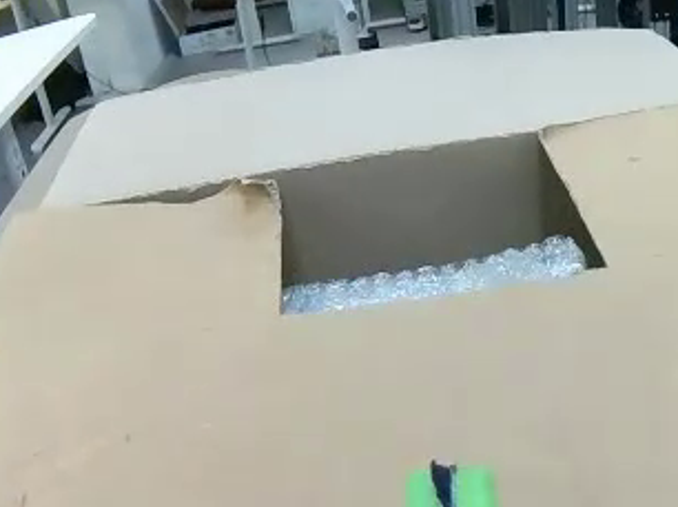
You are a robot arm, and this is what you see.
(1) How far into the scene is the surface at column 235, row 142, counting from the camera?
A. 0.379 m
B. 0.180 m
C. 0.261 m
Solution: A
(2) What's the depth to the surface at column 625, row 452?
A. 0.322 m
B. 0.171 m
C. 0.606 m
D. 0.091 m
Solution: B
(3) Find the depth of the surface at column 23, row 459.
A. 0.288 m
B. 0.200 m
Solution: B
(4) At what distance from the camera does the surface at column 377, row 366 appear?
A. 0.870 m
B. 0.211 m
C. 0.428 m
Solution: B
(5) Is the surface at column 56, row 388 nearer than 0.1 m to the camera or not?
A. No
B. Yes
Solution: A
(6) Can you tell how far the surface at column 340, row 255 is from the camera?
A. 0.065 m
B. 0.117 m
C. 0.373 m
D. 0.209 m
Solution: C
(7) How far does the camera sit from the surface at column 377, row 470?
A. 0.177 m
B. 0.098 m
Solution: A
(8) In three-dimensional space, how far apart are the surface at column 377, row 470 and the surface at column 23, row 459?
A. 0.053 m
B. 0.177 m
C. 0.097 m
Solution: C
